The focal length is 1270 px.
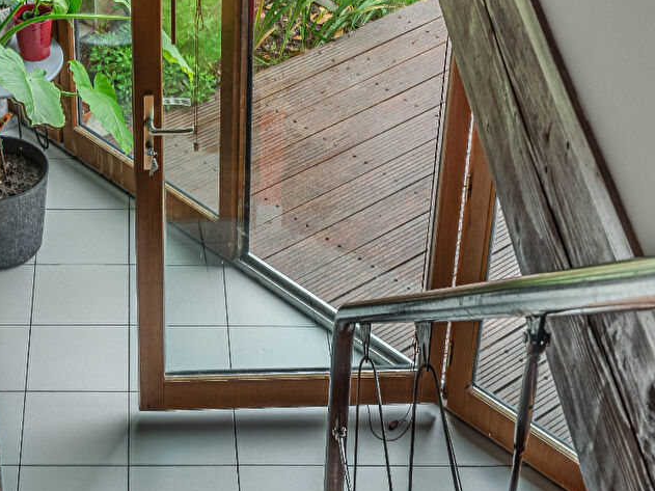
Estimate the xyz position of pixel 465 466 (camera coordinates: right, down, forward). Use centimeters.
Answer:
(39, 64, 381)

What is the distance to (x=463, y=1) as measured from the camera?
2.21 metres

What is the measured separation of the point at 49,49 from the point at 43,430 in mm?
1582

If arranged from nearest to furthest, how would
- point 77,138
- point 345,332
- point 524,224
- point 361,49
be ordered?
point 524,224
point 345,332
point 361,49
point 77,138

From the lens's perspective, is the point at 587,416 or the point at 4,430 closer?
the point at 587,416

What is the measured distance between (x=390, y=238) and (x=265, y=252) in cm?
38

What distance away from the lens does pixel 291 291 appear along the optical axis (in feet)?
12.8

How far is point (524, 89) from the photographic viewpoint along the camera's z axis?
187cm

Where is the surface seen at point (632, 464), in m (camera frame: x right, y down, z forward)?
(0.33, 0.24, 1.47)

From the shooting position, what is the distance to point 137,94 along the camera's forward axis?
11.3 feet

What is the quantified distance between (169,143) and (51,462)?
1.01 meters

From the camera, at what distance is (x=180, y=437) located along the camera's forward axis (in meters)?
3.88

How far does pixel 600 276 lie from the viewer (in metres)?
1.21

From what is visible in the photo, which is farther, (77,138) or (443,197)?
(77,138)

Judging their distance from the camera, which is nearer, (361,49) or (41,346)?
(361,49)

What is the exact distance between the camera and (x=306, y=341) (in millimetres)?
3915

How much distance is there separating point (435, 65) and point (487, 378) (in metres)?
0.95

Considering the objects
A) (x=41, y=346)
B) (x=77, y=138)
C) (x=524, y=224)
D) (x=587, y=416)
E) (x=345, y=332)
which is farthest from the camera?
(x=77, y=138)

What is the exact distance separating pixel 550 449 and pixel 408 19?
1259mm

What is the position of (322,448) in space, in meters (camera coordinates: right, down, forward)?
(-0.02, 0.61, 3.90)

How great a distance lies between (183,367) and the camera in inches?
154

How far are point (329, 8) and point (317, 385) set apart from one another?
3.95ft

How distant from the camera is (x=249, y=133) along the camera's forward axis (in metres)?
3.61
